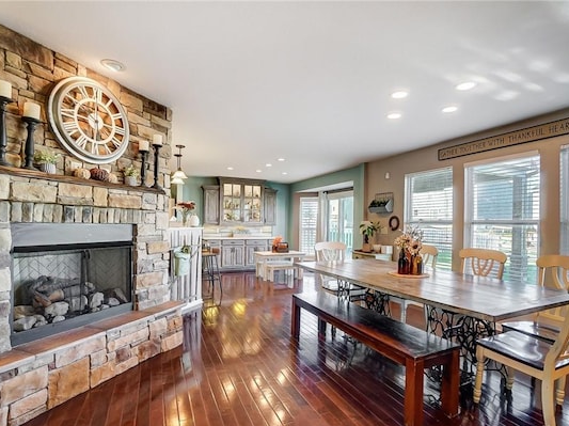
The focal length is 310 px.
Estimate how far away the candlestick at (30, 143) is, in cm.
210.2
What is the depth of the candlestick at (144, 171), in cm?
302.7
